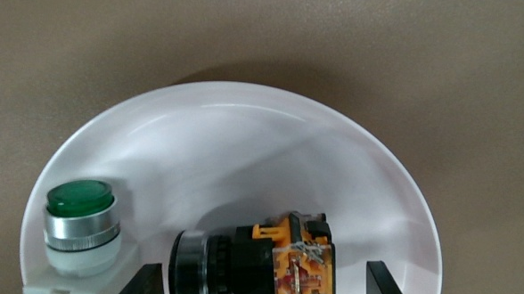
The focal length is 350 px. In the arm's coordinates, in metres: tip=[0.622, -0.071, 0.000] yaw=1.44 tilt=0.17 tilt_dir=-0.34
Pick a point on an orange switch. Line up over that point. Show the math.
Orange switch: at (254, 278)
Going straight down, the gripper lands at: (264, 268)
Error right in the picture ≈ -0.002 m
Error up in the picture ≈ 0.009 m (measured parallel to the ground, though from here the point appears below the landing spot)
Picture right, in the arm's axes = (cos(yaw), sin(yaw)) = (cos(1.44), sin(1.44)) = (0.130, 0.991)
Picture up, in the arm's axes = (-sin(yaw), cos(yaw)) = (-0.991, 0.130)
Move = error right · picture right + error up · picture up = -0.002 · (0.130, 0.991) + 0.009 · (-0.991, 0.130) = (-0.009, -0.001) m
New position = tip + move = (0.622, -0.071) + (-0.009, -0.001) = (0.613, -0.072) m
Distance to move = √((-0.009)² + (-0.001)²) = 0.009 m
Lined up before the move (within 0.02 m)? 0.009 < 0.02, so yes
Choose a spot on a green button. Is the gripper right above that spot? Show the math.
Green button: at (81, 226)
Going straight down, the gripper lands at: (264, 268)
Error right in the picture ≈ -0.070 m
Error up in the picture ≈ 0.034 m
Picture right, in the arm's axes = (cos(yaw), sin(yaw)) = (cos(1.44), sin(1.44)) = (0.130, 0.991)
Picture up, in the arm's axes = (-sin(yaw), cos(yaw)) = (-0.991, 0.130)
Move = error right · picture right + error up · picture up = -0.070 · (0.130, 0.991) + 0.034 · (-0.991, 0.130) = (-0.043, -0.065) m
New position = tip + move = (0.622, -0.071) + (-0.043, -0.065) = (0.579, -0.136) m
Distance to move = √((-0.043)² + (-0.065)²) = 0.078 m
Lined up (within 0.02 m)? 0.078 ≥ 0.02, so no
